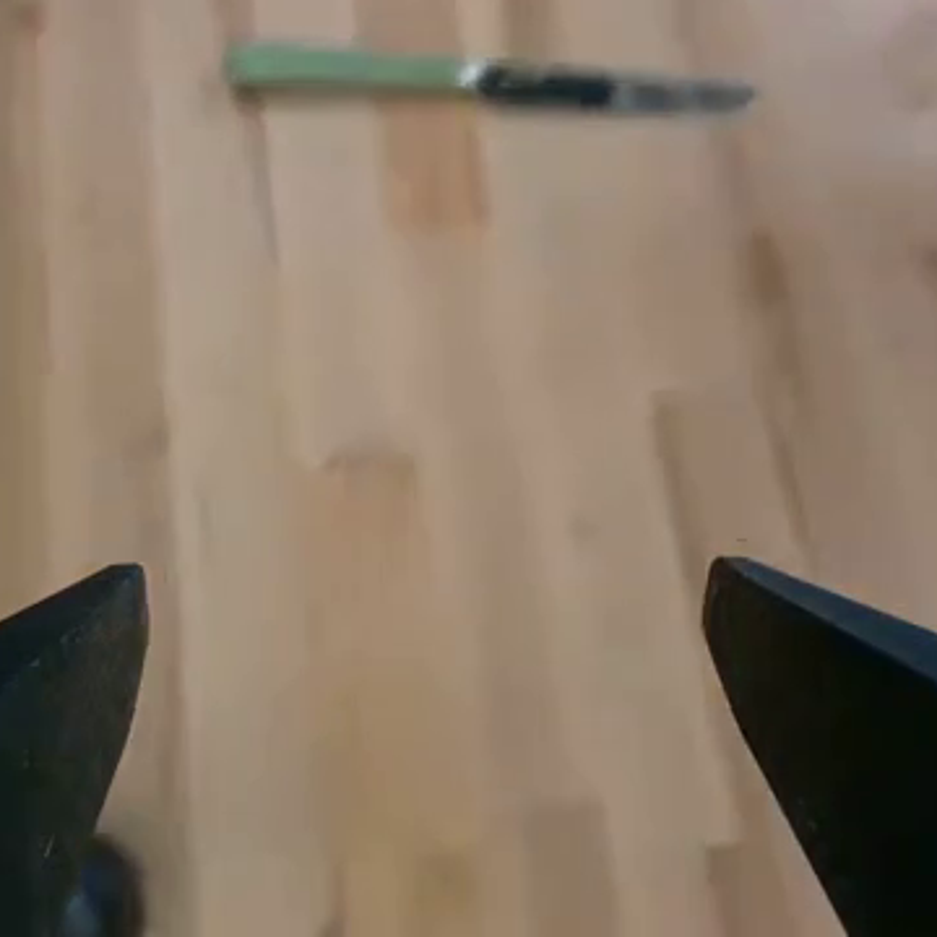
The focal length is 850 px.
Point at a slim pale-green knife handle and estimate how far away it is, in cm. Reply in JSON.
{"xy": [300, 66], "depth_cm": 34.9}
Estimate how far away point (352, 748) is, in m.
0.28
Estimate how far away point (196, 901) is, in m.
0.27
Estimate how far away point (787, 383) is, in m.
0.32
